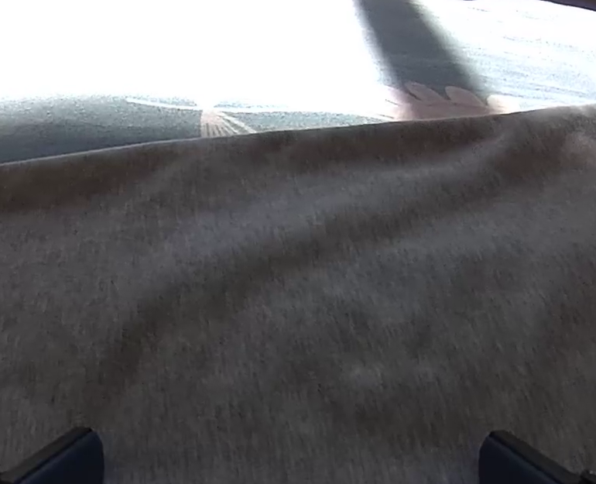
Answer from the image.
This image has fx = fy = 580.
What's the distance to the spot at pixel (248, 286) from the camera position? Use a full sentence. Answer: From the lens, the spot at pixel (248, 286) is about 18.1 centimeters away.
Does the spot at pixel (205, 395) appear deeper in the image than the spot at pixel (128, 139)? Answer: No.
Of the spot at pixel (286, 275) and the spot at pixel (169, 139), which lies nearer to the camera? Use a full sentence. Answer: In the comparison between the spot at pixel (286, 275) and the spot at pixel (169, 139), the closer to the camera is the spot at pixel (286, 275).
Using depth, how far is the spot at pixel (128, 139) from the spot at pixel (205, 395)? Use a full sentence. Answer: The Euclidean distance from the spot at pixel (128, 139) to the spot at pixel (205, 395) measures 14.9 centimeters.
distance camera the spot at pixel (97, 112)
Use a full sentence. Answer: The z-distance from the camera to the spot at pixel (97, 112) is 28.4 centimeters.
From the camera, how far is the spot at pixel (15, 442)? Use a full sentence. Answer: In camera coordinates, the spot at pixel (15, 442) has a depth of 13.6 centimeters.
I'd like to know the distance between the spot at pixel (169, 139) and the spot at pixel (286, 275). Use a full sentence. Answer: The distance from the spot at pixel (169, 139) to the spot at pixel (286, 275) is 10.8 centimeters.
